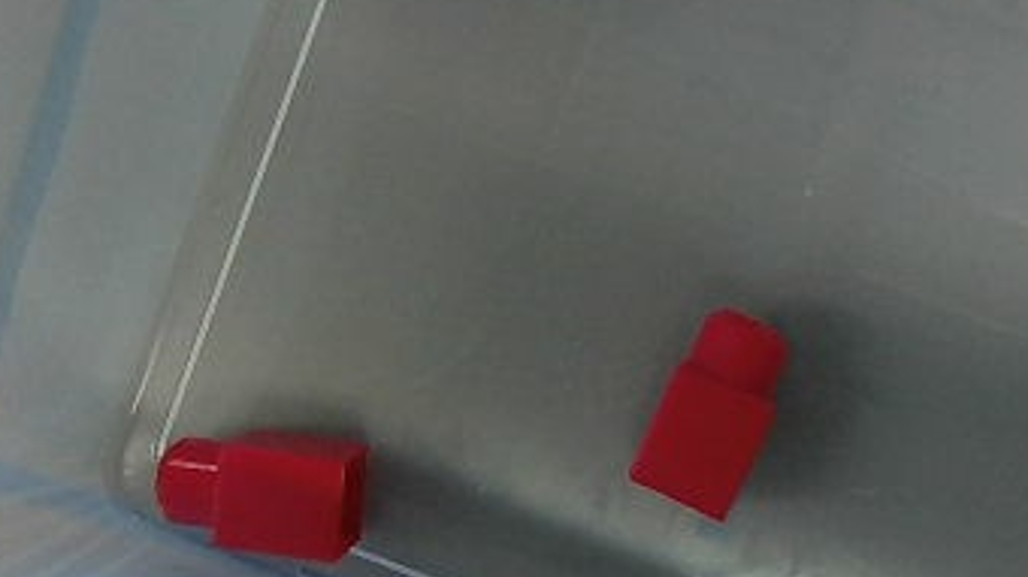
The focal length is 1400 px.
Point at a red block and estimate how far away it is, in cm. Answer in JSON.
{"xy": [279, 493], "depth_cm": 40.7}
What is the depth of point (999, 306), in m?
0.435
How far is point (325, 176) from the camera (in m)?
0.432
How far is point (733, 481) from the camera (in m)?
0.408
